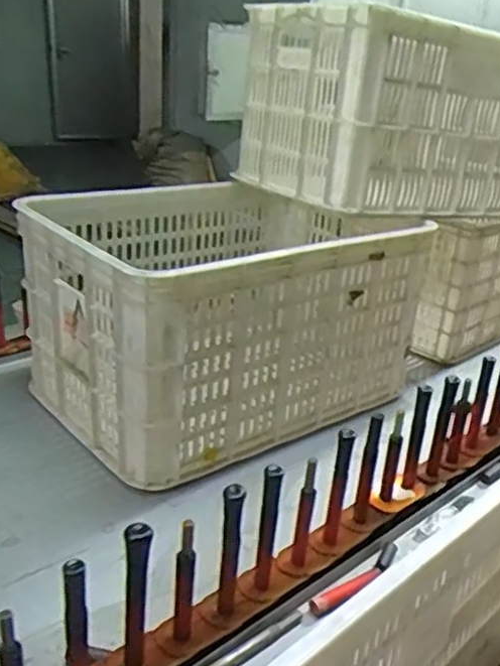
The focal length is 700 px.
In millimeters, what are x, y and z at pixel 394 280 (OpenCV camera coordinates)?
(216, -78, 1046)

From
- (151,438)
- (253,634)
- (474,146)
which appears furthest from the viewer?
(474,146)

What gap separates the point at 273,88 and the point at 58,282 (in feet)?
1.449

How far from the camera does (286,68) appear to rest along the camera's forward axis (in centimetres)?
106.0

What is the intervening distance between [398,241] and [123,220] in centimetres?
42.0

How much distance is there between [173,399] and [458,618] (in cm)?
39.9

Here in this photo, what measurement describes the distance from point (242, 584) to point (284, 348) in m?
0.340

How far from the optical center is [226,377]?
0.894m

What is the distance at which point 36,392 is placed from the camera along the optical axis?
1094mm

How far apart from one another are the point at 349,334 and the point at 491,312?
1.479 ft

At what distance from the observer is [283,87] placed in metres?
1.069

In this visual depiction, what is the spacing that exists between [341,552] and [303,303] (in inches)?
12.87

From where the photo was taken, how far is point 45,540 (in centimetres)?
79.3

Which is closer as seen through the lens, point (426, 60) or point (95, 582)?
point (95, 582)

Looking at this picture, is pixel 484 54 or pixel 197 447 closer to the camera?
pixel 197 447

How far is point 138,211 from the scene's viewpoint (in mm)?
1120

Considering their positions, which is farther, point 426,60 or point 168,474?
point 426,60

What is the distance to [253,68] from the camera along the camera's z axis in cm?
112.0

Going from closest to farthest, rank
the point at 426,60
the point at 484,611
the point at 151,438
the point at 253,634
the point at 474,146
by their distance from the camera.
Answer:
1. the point at 253,634
2. the point at 484,611
3. the point at 151,438
4. the point at 426,60
5. the point at 474,146

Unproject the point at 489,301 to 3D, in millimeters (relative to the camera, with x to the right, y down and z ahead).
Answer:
(451, -59, 1310)

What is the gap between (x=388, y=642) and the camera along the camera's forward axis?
1.946ft

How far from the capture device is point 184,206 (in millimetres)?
1170

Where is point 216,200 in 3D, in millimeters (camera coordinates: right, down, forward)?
(-56, -223, 1201)
